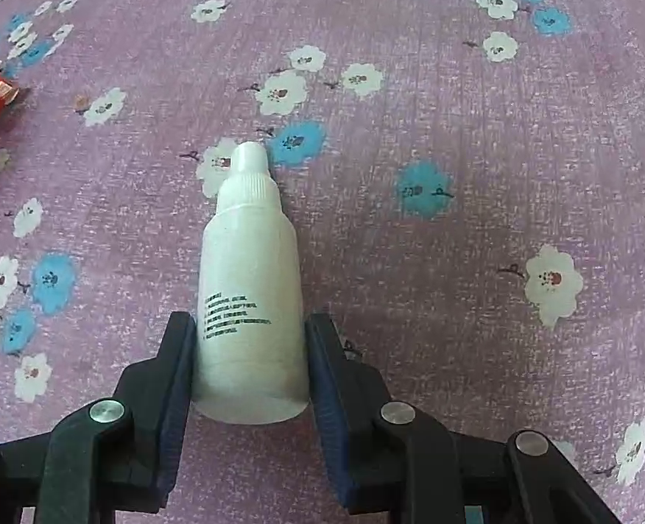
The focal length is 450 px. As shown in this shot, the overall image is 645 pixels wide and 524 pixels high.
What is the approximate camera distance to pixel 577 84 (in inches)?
6.80

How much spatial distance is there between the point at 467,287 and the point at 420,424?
0.07 meters

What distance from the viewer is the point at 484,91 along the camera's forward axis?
0.18 m

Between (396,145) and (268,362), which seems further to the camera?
(396,145)

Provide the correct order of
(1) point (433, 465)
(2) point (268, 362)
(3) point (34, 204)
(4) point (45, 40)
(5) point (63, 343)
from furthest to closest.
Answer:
(4) point (45, 40) → (3) point (34, 204) → (5) point (63, 343) → (2) point (268, 362) → (1) point (433, 465)

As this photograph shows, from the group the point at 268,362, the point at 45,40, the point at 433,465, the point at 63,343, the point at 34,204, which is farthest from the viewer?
the point at 45,40

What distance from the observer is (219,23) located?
0.711ft

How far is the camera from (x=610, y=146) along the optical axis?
0.16m

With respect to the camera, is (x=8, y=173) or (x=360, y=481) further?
(x=8, y=173)

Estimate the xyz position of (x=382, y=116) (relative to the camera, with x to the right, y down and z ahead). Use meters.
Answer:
(0.026, -0.058, 0.176)

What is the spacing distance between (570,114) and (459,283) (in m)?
0.10

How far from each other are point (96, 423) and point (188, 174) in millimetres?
126

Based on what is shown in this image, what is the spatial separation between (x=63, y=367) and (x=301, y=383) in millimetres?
100

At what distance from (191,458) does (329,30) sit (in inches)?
7.74

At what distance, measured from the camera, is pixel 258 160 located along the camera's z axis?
0.16m

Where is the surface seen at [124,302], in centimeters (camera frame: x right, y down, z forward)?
(-7.2, 1.6, 15.5)

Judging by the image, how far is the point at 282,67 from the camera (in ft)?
0.64

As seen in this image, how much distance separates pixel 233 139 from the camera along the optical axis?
18.0 cm

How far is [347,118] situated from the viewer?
0.18m

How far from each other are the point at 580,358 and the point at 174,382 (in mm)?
122

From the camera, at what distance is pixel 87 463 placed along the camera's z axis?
60 mm

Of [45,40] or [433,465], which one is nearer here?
[433,465]

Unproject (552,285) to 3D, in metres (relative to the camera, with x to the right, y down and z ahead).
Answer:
(0.079, 0.010, 0.140)
